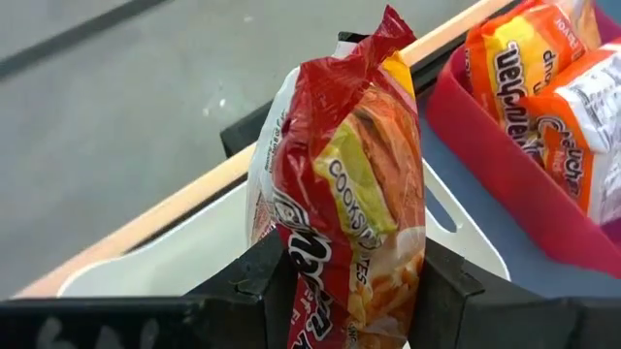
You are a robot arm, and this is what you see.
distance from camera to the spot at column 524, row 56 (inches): 7.2
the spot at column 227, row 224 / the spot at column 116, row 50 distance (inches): 47.7
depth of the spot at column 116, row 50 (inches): 43.4
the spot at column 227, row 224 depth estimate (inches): 7.6
